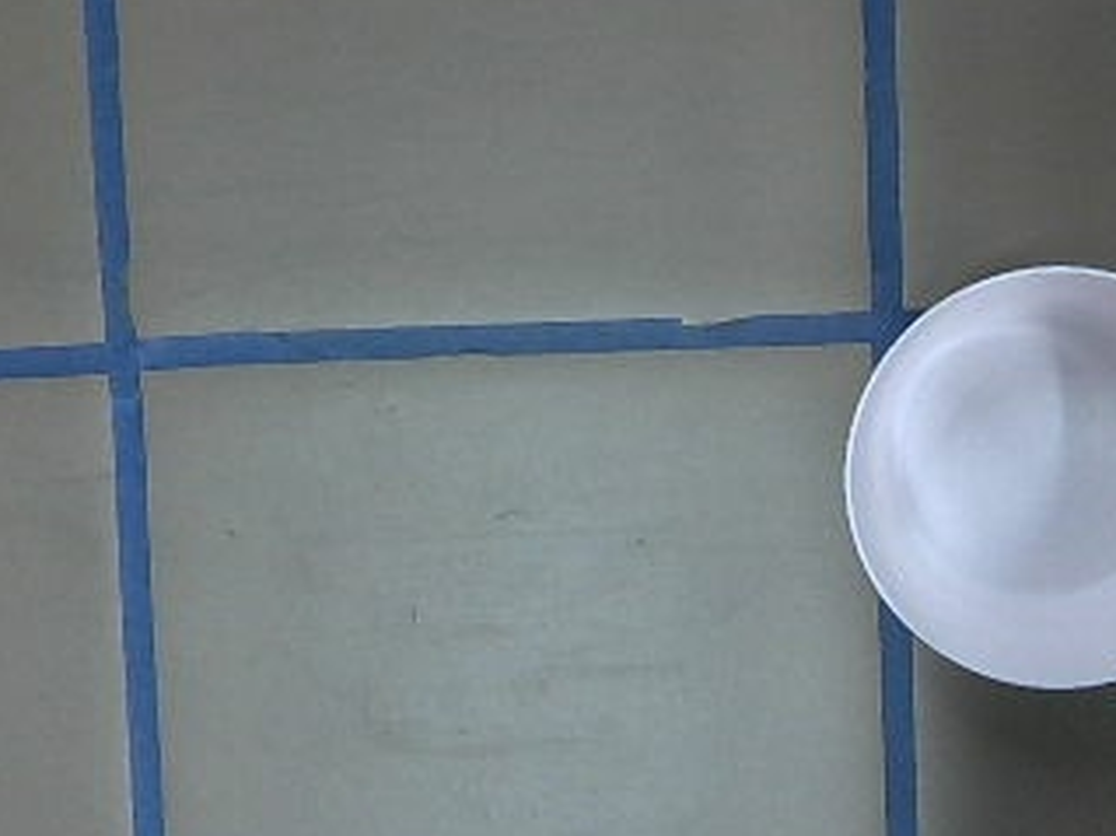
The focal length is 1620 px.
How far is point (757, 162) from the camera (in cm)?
50.0
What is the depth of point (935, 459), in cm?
49.9
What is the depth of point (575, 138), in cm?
50.2
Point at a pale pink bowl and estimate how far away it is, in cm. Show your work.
Position in the image: (1054, 477)
Endpoints: (1060, 267), (1060, 690)
Size in the image = 690 - 267 = 423 px
Actual size ≈ 12.2 cm
Depth = focal length × actual size / size in the image = 1620 × 12.2 / 423 = 46.7 cm
